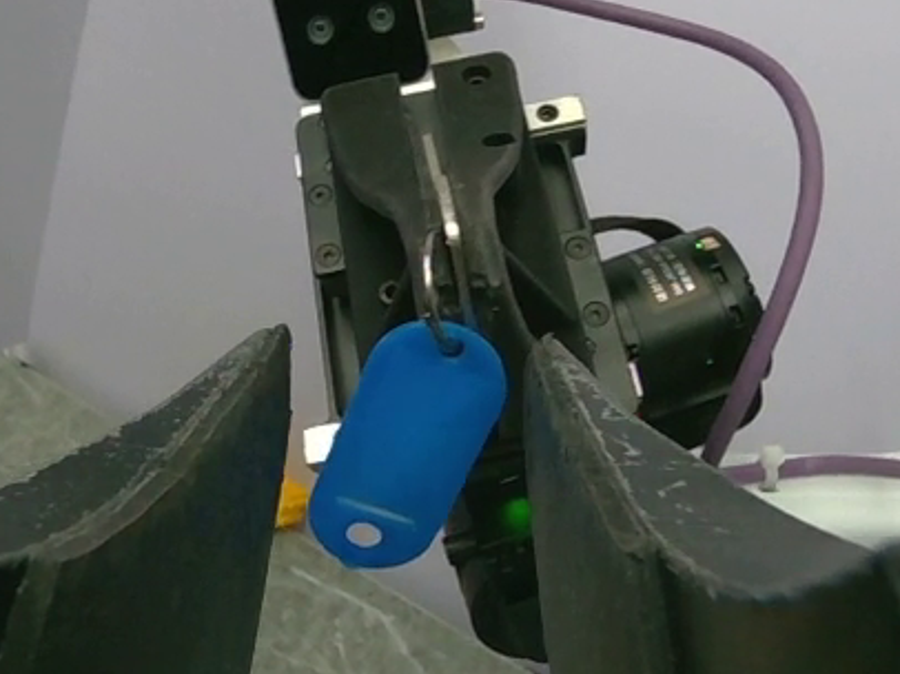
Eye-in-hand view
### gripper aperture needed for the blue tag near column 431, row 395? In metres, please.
The blue tag near column 431, row 395: about 0.020 meters.

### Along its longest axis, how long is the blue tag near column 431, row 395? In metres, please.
About 0.037 meters, I think.

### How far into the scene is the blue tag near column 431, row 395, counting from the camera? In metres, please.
Roughly 0.138 meters from the viewpoint.

